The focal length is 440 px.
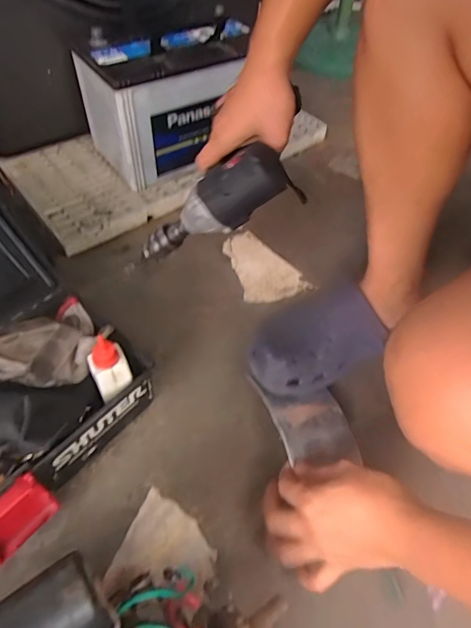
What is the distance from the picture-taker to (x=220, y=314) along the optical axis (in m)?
0.657

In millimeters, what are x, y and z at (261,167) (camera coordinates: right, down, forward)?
(26, -145, 421)

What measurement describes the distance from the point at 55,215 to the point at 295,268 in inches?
15.95

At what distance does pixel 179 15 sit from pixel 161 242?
1.594 feet

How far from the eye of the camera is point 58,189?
2.506ft

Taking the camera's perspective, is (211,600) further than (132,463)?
No

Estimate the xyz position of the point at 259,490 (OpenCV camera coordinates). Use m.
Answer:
(0.028, 0.201, 0.522)

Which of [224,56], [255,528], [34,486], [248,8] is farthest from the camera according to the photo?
[248,8]

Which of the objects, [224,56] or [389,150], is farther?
[224,56]

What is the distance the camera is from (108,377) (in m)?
0.490

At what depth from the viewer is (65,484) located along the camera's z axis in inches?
20.19

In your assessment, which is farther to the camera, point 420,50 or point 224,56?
point 224,56

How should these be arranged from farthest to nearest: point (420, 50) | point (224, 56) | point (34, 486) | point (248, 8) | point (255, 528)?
point (248, 8), point (224, 56), point (255, 528), point (34, 486), point (420, 50)

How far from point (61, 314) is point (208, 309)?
0.670 feet

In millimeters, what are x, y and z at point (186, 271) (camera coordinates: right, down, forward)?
(-78, -70, 705)

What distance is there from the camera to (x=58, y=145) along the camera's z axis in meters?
0.830

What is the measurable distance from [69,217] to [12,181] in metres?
0.146

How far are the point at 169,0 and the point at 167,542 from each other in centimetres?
80.4

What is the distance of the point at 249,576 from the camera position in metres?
0.466

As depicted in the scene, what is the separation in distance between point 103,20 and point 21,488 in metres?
0.688

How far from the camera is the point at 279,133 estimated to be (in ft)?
1.446

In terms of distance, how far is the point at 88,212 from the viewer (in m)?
0.733

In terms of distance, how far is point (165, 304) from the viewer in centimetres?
66.1
